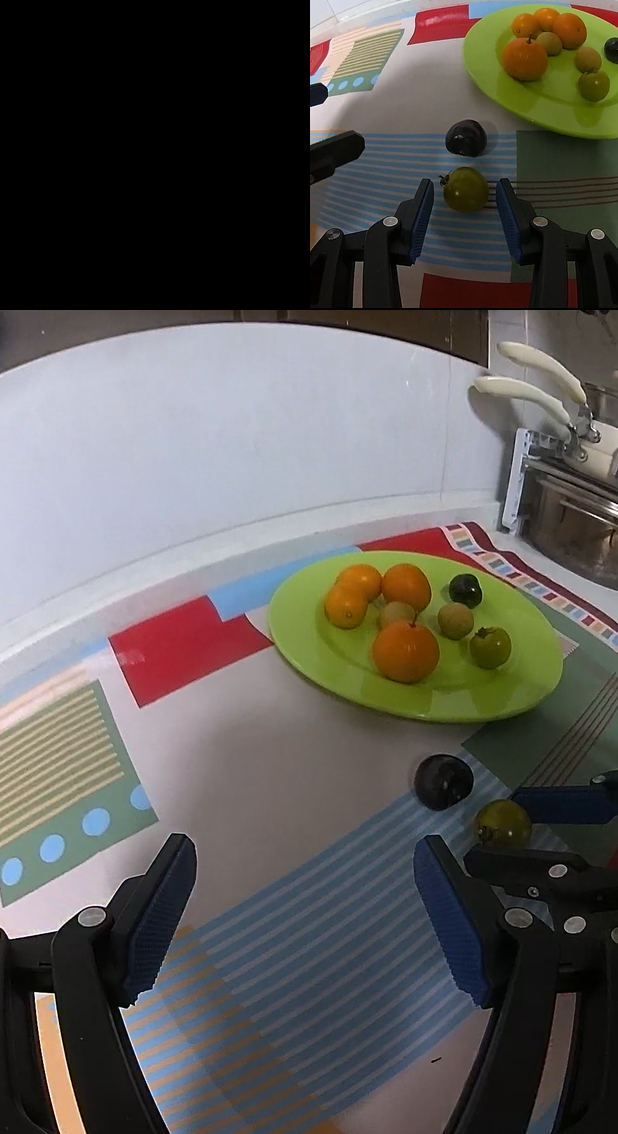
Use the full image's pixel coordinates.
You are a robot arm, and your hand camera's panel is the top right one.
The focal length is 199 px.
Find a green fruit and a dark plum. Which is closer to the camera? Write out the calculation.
Green fruit: at (465, 189), depth ≈ 11.0 cm
Dark plum: at (465, 138), depth ≈ 13.0 cm
Depths: 11.0 < 13.0
Answer: green fruit
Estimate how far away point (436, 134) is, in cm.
16.2
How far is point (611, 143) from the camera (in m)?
0.13
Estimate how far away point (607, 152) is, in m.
0.12
